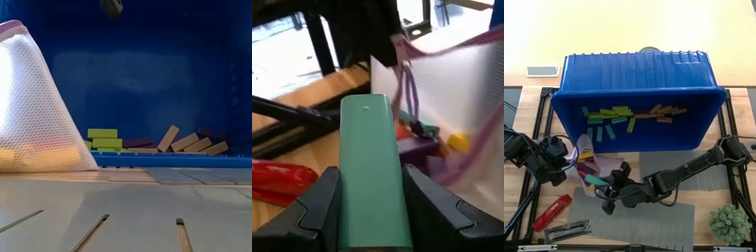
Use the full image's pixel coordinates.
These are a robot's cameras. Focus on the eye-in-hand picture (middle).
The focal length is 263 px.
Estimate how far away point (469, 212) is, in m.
0.067
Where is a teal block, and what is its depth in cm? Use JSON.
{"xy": [371, 176], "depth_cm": 9.8}
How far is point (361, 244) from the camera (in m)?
0.083
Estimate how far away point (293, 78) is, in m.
2.369
